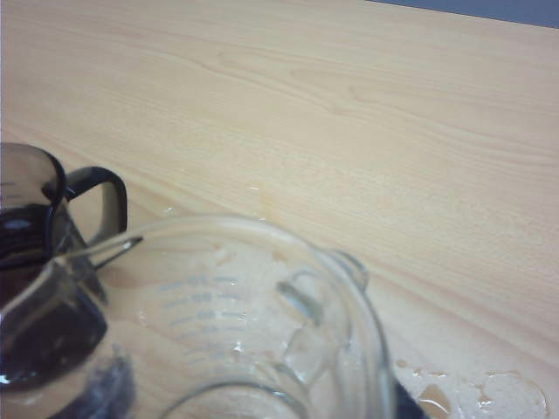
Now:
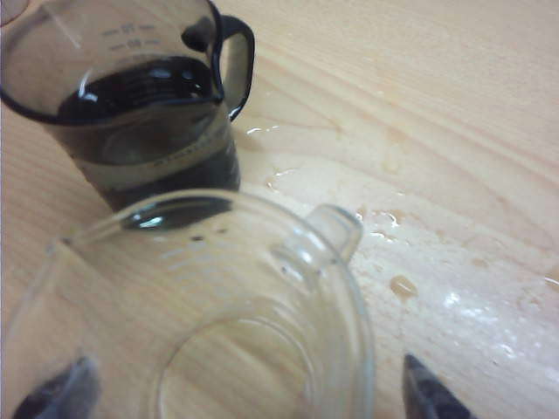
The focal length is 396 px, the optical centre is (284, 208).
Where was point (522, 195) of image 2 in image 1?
[392, 312]
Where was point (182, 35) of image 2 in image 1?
[42, 189]
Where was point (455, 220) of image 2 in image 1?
[330, 344]
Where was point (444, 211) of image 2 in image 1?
[319, 336]
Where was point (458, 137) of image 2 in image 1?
[333, 258]
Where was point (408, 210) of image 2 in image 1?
[285, 338]
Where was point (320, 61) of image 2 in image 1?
[209, 193]
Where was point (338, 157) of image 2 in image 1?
[219, 287]
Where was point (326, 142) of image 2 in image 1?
[208, 272]
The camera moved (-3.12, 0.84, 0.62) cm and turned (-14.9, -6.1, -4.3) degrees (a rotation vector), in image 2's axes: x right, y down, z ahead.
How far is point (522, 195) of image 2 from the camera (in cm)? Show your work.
In image 1: (392, 312)
Lens distortion: small
With the camera's turn undone = (392, 312) rotated by (14.9, 6.1, 4.3) degrees = (430, 218)
Disparity in x = 430 − 522 = -92 px
Pixels from centre = 430 − 284 = 146 px
Depth = (focal length × move right − pixels from centre × move ahead) ÷ disparity = (396 × (-3.12) − 146 × 0.62) ÷ (-92) = (-1235.52 − 90.52) ÷ (-92) = -1326.04 ÷ (-92) = 14.4 cm
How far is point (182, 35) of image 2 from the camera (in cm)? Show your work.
In image 1: (42, 189)
Lens distortion: small
With the camera's turn undone = (42, 189) rotated by (14.9, 6.1, 4.3) degrees = (92, 69)
Disparity in x = 92 − 182 = -90 px
Pixels from centre = 92 − 284 = -192 px
Depth = (focal length × move right − pixels from centre × move ahead) ÷ disparity = (396 × (-3.12) − (-192) × 0.62) ÷ (-90) = (-1235.52 − (-119.04)) ÷ (-90) = -1116.48 ÷ (-90) = 12.4 cm
